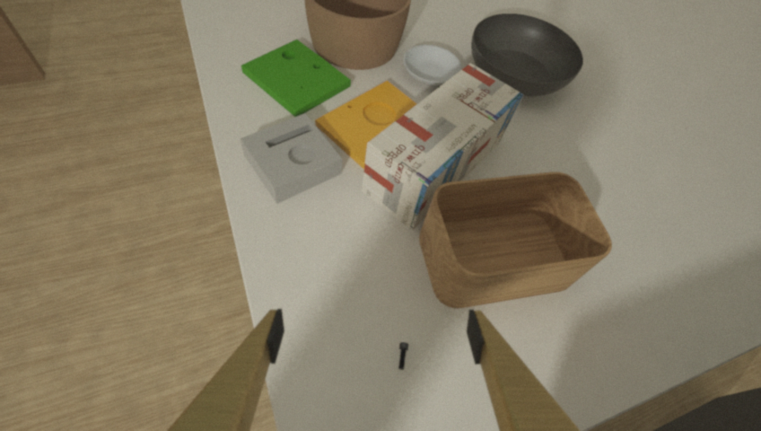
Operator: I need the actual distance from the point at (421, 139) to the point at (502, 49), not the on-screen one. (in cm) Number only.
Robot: 36.2
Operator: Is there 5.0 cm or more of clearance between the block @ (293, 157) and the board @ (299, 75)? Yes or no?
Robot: no
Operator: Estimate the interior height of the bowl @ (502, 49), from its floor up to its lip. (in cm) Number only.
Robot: 4.8
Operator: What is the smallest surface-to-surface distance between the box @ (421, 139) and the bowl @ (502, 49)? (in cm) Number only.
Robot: 6.9
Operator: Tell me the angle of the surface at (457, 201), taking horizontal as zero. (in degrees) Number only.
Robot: 90
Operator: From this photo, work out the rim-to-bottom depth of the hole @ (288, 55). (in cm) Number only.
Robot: 0.8
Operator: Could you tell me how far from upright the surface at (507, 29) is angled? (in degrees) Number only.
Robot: 28
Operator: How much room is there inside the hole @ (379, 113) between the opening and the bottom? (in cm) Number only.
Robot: 0.6
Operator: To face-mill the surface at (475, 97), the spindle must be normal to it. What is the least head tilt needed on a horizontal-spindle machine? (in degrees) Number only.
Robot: 90
